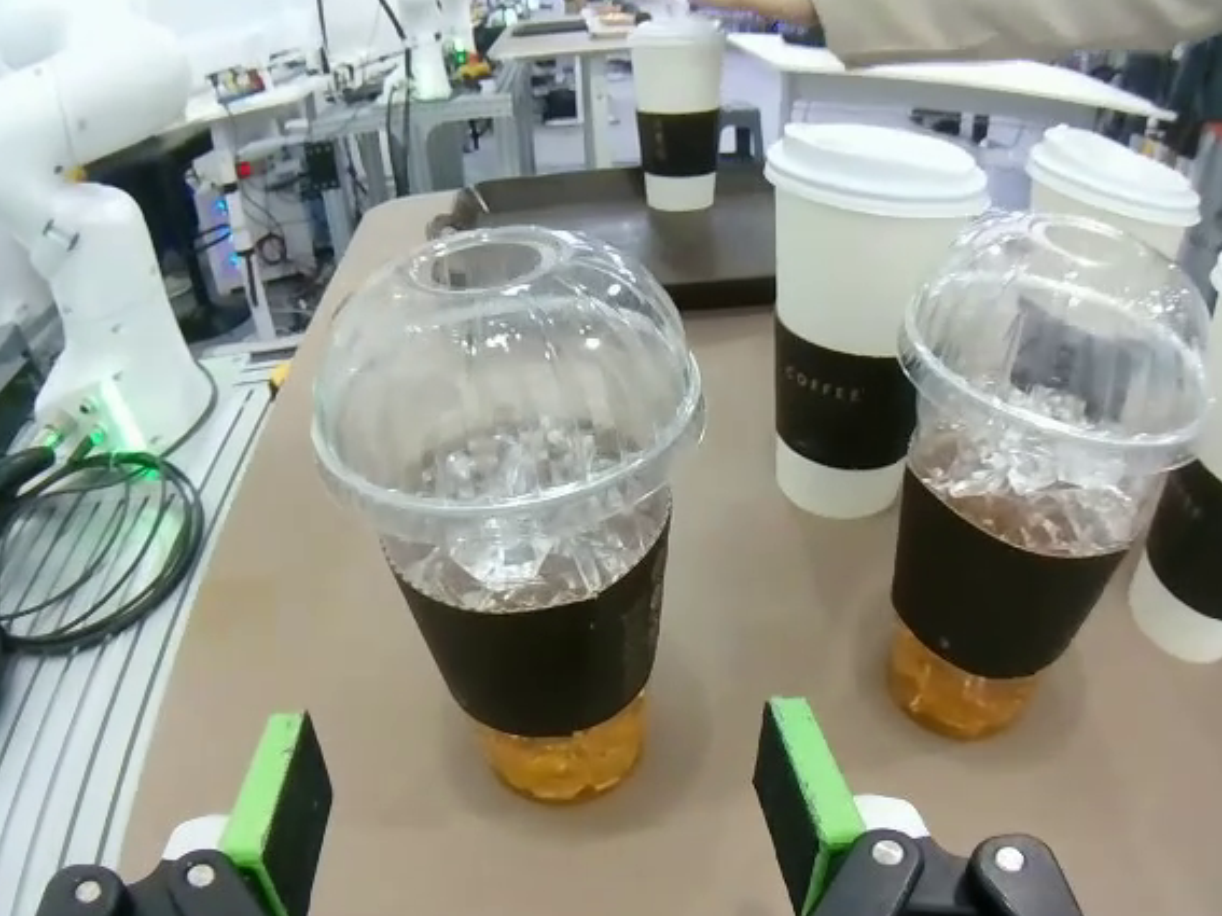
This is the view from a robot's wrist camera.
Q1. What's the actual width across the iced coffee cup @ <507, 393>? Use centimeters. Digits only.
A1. 8.0

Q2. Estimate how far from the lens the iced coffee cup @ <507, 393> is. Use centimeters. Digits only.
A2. 14.9

